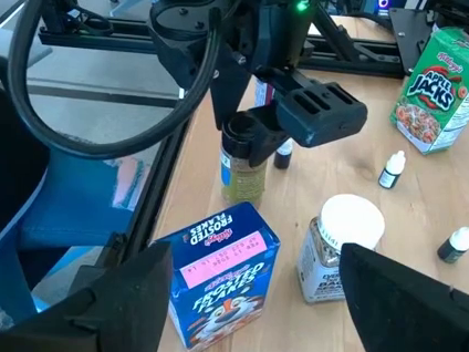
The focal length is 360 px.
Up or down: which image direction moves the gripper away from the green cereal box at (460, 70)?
down
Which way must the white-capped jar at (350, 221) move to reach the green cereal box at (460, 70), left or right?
right
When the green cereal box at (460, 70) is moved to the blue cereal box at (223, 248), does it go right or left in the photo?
left
